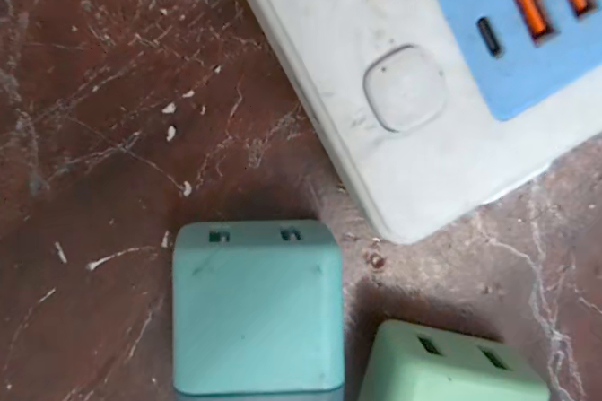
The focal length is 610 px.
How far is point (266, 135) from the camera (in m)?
0.16
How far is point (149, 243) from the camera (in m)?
0.17
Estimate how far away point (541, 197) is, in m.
0.17
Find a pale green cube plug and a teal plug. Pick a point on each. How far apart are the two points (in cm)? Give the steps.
Pale green cube plug: at (451, 387), depth ≈ 14.7 cm
Teal plug: at (259, 353), depth ≈ 14.3 cm
Difference in the image plane ≈ 4.8 cm
Depth difference = 14.7 - 14.3 = 0.4 cm
Total distance = √(difference in the image plane² + depth difference²) = √(4.8² + 0.4²) = 4.8 cm
